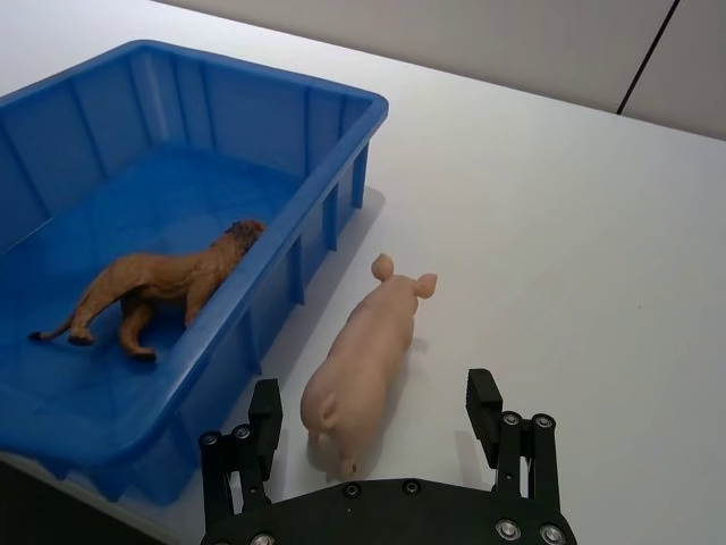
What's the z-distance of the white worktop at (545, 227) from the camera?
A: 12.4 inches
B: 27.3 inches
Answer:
A: 12.4 inches
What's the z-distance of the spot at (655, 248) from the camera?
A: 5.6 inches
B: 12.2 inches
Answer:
B: 12.2 inches
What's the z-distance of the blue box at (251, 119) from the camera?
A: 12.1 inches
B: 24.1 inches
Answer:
A: 12.1 inches
